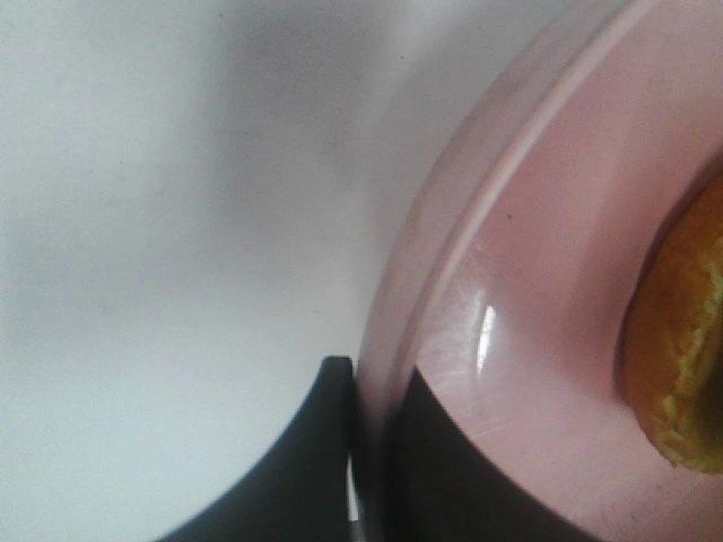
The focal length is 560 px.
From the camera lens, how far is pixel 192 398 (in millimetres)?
167

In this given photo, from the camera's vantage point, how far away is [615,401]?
0.146m

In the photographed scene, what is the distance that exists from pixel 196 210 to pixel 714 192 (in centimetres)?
12.8

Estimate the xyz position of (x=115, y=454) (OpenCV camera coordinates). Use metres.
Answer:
(-0.070, 0.059, 0.163)

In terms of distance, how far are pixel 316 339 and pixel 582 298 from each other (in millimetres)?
83

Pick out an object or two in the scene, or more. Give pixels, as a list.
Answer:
- pink plate [475, 216]

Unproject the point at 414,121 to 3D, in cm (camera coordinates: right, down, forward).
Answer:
(1.6, -3.9, 17.1)

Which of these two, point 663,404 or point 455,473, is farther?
point 663,404

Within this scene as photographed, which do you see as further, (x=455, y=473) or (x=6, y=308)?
(x=6, y=308)

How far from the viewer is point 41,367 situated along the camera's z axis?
147 millimetres

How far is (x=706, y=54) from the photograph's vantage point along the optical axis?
0.111m

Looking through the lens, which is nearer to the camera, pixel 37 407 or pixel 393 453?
pixel 393 453

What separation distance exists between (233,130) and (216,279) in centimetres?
4.2

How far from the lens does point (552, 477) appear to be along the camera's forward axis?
0.468ft

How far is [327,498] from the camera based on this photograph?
68 mm

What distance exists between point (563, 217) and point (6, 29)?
0.125 m

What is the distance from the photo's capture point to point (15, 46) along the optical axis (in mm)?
123

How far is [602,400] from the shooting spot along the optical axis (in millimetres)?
144
